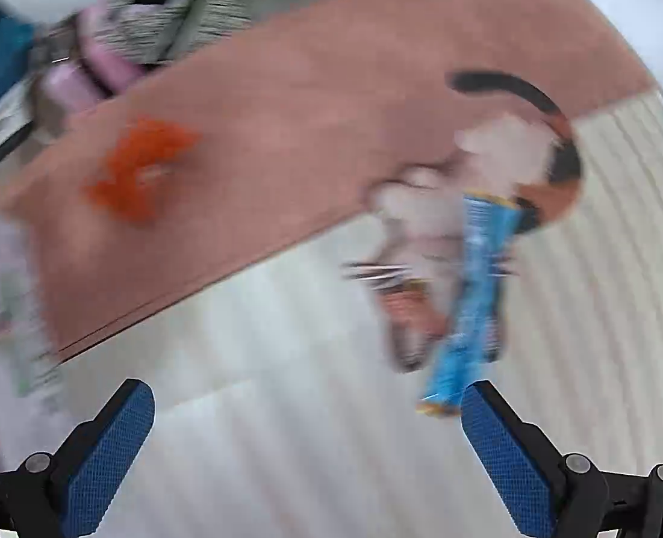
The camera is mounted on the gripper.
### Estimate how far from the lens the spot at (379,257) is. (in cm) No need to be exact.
28 cm, roughly.

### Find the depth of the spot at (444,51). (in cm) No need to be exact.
Its depth is about 32 cm.

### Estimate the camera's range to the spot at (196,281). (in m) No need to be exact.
0.28 m.

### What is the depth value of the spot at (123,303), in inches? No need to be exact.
It's 11 in away.

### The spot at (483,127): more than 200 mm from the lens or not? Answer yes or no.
Yes

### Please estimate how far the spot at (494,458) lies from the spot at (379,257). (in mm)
That's roughly 210 mm.

